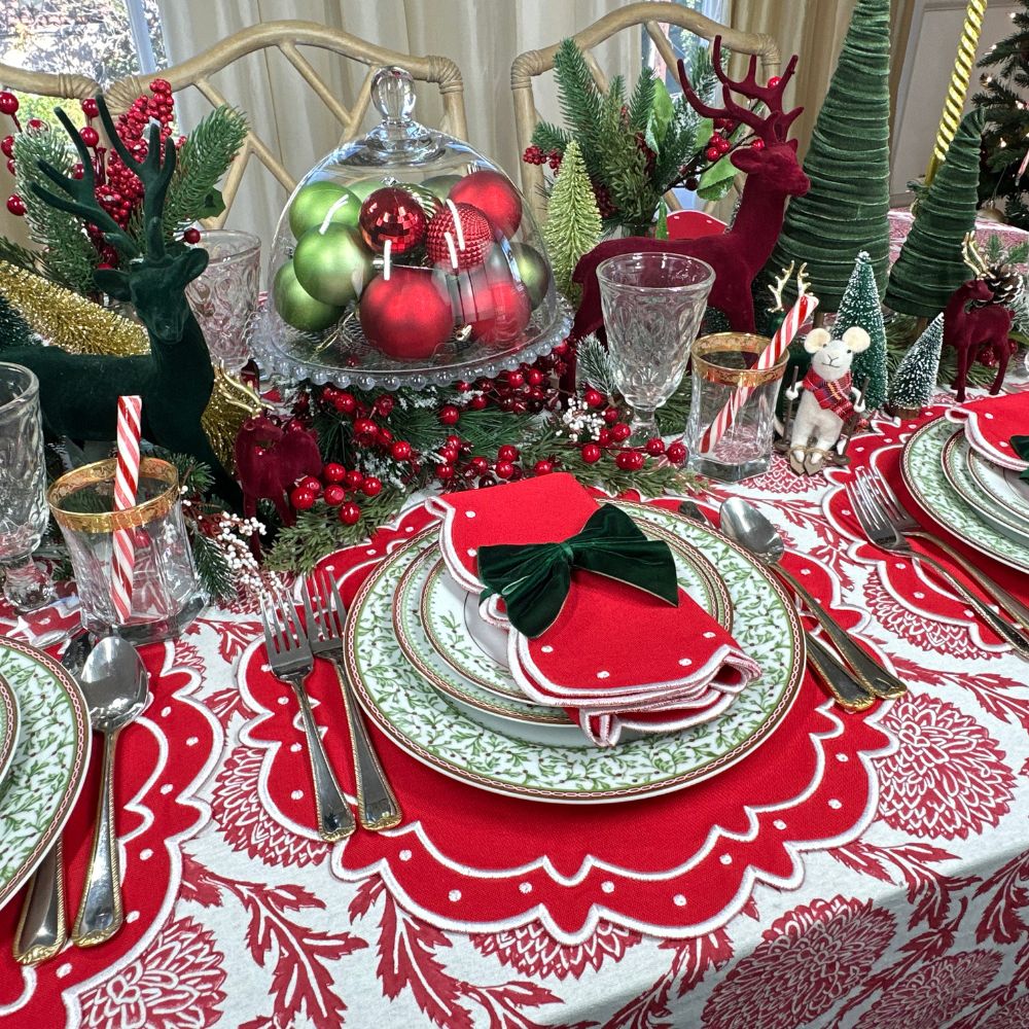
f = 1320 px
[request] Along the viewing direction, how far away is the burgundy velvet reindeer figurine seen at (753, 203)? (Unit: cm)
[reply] Maybe 121.8 centimetres.
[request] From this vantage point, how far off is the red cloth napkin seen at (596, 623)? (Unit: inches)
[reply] 31.9 inches from the camera.
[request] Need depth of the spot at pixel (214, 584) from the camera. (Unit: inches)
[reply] Looks like 38.0 inches.
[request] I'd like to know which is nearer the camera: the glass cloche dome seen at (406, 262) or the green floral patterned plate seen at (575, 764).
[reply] The green floral patterned plate, I think.
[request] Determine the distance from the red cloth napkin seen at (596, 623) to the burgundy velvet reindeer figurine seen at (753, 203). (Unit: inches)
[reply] roughly 22.4 inches
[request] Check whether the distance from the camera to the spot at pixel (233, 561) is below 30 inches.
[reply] No.
